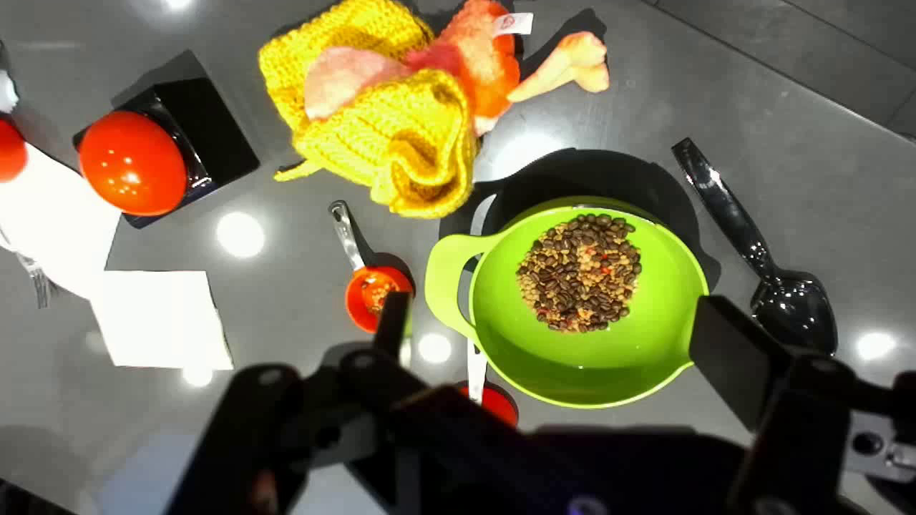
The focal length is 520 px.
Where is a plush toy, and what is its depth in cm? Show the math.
Location: (389, 95)
Edges: (434, 39), (434, 217)
Size in pixels = 217 - 39 = 178 px
Physical size ≈ 13.1 cm
Distance = focal length × physical size / size in pixels = 520 × 13.1 / 178 = 38.3 cm
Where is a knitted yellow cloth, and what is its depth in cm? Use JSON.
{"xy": [396, 141], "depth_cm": 38.8}
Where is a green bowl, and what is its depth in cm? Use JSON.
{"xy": [596, 369], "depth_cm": 49.8}
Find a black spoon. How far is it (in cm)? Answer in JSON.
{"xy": [790, 305], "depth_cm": 45.6}
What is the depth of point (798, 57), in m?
1.141
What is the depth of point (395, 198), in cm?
39.4
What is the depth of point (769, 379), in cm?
12.5
